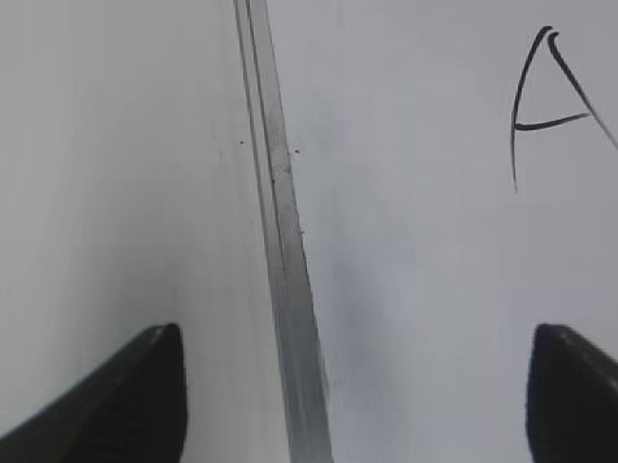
**Quick one: depth of pixel (211, 414)?**
29.7 centimetres

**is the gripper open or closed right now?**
It's open, with a wide gap between the fingers.

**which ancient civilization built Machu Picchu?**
Machu Picchu was built by the Inca.

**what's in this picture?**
A pale, smooth surface split by a grey strip running top to bottom, with a black handwritten letter A at the upper right and two dark, blurry gripper fingertips at the bottom corners.

